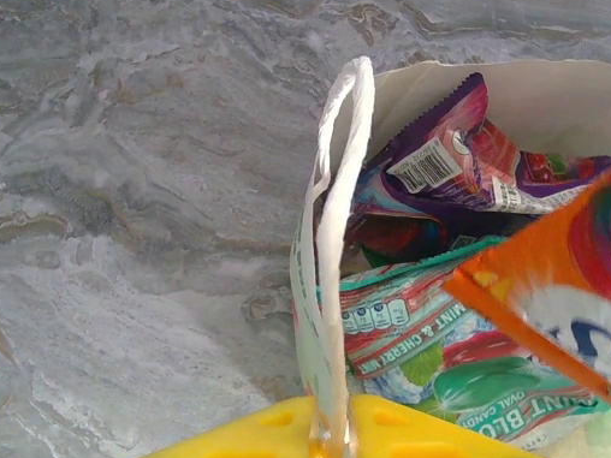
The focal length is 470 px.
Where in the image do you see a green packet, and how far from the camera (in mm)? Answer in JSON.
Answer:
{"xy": [463, 374], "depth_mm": 219}

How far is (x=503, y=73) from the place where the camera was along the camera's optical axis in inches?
7.52

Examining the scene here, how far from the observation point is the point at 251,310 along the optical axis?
38.8 centimetres

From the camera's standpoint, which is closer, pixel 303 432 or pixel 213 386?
pixel 303 432

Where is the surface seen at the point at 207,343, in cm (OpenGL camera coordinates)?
(-7.7, -9.1, -37.5)

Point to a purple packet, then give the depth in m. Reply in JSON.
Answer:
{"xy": [451, 158], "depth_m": 0.183}

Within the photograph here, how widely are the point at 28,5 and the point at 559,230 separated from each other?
47.1 centimetres

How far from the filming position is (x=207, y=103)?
42.8 centimetres

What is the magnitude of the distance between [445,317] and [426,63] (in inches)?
4.39

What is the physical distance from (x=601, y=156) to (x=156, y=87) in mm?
352

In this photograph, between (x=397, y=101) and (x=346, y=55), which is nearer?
(x=397, y=101)

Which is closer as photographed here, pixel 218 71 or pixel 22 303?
pixel 22 303

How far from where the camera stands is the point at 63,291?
36.5 cm

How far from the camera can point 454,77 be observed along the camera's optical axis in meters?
0.19

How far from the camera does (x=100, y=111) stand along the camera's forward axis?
1.336 ft

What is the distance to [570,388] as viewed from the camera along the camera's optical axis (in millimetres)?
213

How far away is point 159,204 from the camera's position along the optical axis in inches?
15.59

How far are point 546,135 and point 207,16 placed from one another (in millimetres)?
345

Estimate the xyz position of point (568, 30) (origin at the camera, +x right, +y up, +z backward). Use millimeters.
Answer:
(305, 231, -538)
